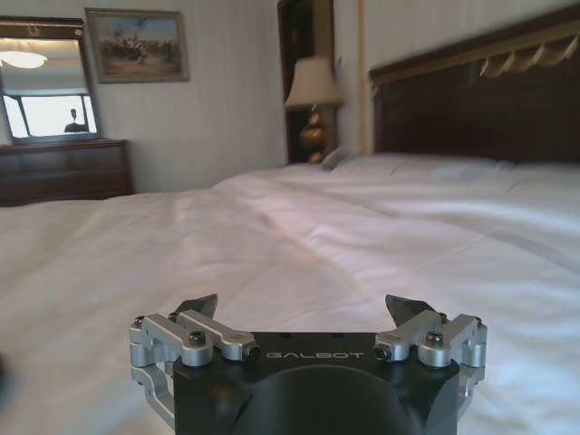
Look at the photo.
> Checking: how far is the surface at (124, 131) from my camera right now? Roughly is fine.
3320 mm
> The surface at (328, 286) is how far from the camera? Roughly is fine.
552 mm
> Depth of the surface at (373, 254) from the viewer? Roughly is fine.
533 mm
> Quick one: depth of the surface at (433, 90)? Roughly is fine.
1714 mm
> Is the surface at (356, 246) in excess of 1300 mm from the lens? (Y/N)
N
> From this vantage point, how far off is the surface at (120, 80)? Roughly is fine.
3212 mm
